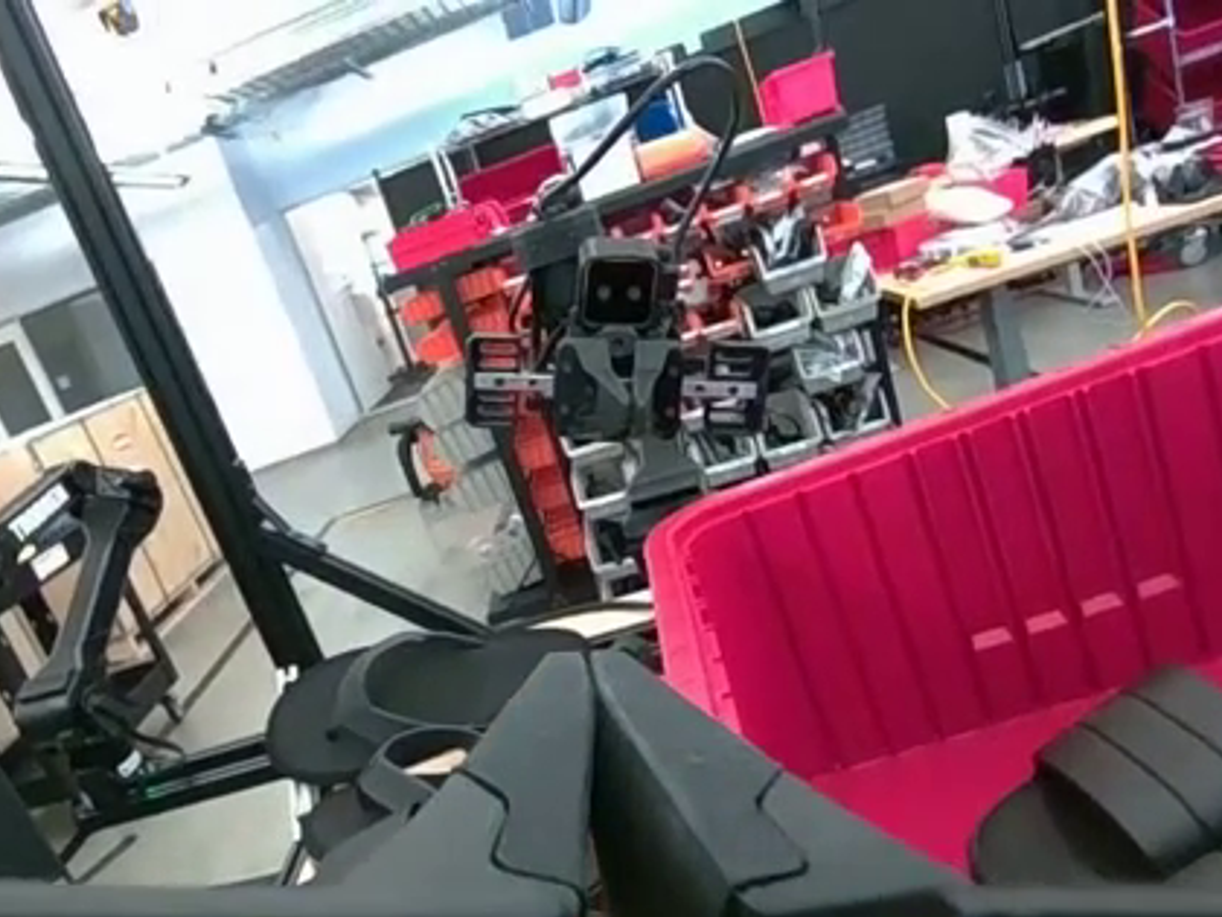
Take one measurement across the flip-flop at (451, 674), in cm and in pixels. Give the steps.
Real size ≈ 26.6 cm
Edge pixels: (270, 748), (558, 631)
Size in pixels = √((558 − 270)² + (748 − 631)²) = 311 px
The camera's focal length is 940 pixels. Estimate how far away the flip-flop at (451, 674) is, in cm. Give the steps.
Depth = focal length × real size ÷ size in pixels = 940 × 26.6 ÷ 311 = 80.4 cm
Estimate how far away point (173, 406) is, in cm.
76.8
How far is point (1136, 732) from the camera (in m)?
0.442
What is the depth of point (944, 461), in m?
0.525
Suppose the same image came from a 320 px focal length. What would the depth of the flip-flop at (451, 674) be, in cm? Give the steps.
Depth = focal length × real size ÷ size in pixels = 320 × 26.6 ÷ 311 = 27.4 cm
